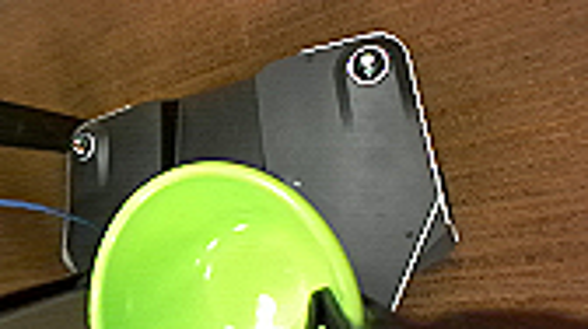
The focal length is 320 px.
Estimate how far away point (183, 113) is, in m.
0.607
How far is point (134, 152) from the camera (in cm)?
57.4
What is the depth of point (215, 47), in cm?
78.6
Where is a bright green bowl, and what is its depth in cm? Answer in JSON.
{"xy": [211, 253], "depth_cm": 17.0}
